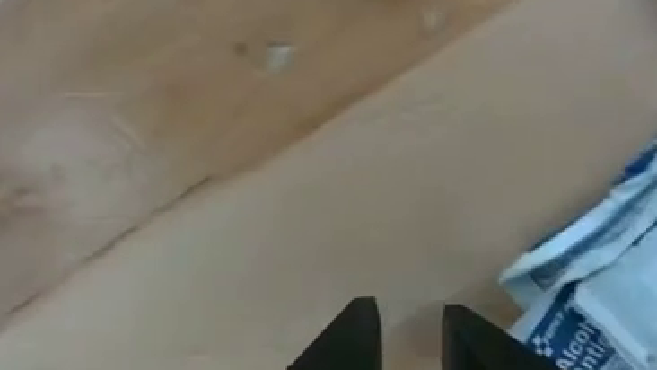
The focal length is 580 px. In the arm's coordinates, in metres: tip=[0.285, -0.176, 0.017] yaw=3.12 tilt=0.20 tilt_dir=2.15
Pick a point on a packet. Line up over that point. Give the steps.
Packet: pixel (602, 338)
Spot straight below the gripper: (408, 298)
Gap right in the image ≈ 0.037 m
Gap up in the image ≈ -0.006 m
Image right, in the arm's axes = (cos(yaw), sin(yaw)) = (cos(3.12), sin(3.12)) = (-1.000, 0.022)
Image up, in the arm's axes = (-sin(yaw), cos(yaw)) = (-0.022, -1.000)
Move = gap right × image right + gap up × image up = 0.037 × (-1.000, 0.022) + (-0.006) × (-0.022, -1.000) = (-0.037, 0.007) m
New position = tip + move = (0.285, -0.176) + (-0.037, 0.007) = (0.248, -0.169) m
Distance to move = √((-0.037)² + 0.007²) = 0.038 m
Lined up before moving (within 0.02 m)? 0.038 ≥ 0.02, so no
